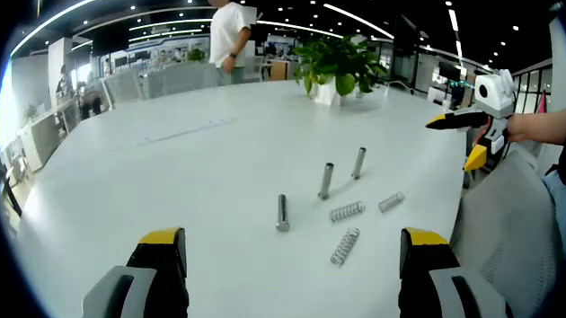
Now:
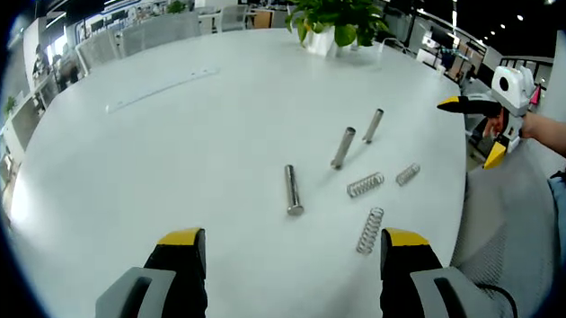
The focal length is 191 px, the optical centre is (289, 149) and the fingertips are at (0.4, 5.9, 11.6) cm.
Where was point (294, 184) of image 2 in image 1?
[285, 209]
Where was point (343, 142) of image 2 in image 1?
[325, 176]
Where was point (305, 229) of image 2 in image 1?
[290, 244]
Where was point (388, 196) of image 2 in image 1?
[369, 220]
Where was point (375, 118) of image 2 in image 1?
[359, 156]
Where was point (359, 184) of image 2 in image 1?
[341, 210]
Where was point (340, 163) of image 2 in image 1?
[326, 194]
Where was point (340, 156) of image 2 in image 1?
[325, 188]
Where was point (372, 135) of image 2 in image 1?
[359, 171]
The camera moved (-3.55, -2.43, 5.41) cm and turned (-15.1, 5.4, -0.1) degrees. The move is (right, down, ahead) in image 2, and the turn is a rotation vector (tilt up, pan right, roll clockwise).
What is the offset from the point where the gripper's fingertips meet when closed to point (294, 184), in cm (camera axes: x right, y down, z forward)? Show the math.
Same point in image 1: (285, 209)
Lens distortion: small
Without the rotation = (285, 209) rotated by (15.1, -5.4, 0.1) degrees = (267, 157)
Disparity in x = 267 - 294 = -27 px
Pixels from centre = 267 - 289 = -22 px
Depth = (focal length * move right - pixels from centre * move ahead) / disparity = (191 * (-3.55) - (-22) * 5.41) / (-27) = (-678.05 - (-119.02)) / (-27) = -559.03 / (-27) = 20.7 cm
Right of the camera = (x - centre x) * depth / focal length = (294 - 289) * 20.7 / 191 = 0.5 cm
Down from the camera = (y - centre y) * depth / focal length = (184 - 149) * 20.7 / 191 = 3.8 cm
From the fingertips = (right, down, depth) - fingertips = (0.5, 3.8, 20.7) - (0.4, 5.9, 11.6) = (0.1, -2.1, 9.1) cm
Between the fingers? no
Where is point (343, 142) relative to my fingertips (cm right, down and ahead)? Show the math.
Same point in image 1: (325, 176)
Lens distortion: small
Without the rotation = (325, 176) rotated by (15.1, -5.4, 0.1) degrees = (306, 125)
Disparity in x = 306 - 343 = -37 px
Pixels from centre = 306 - 289 = 17 px
Depth = (focal length * move right - pixels from centre * move ahead) / disparity = (191 * (-3.55) - 17 * 5.41) / (-37) = (-678.05 - 91.97) / (-37) = -770.02 / (-37) = 20.8 cm
Right of the camera: about 6.1 cm
Down from the camera: about -0.8 cm
From the fingertips = (right, down, depth) - fingertips = (6.1, -0.8, 20.8) - (0.4, 5.9, 11.6) = (5.7, -6.7, 9.2) cm
Between the fingers? no
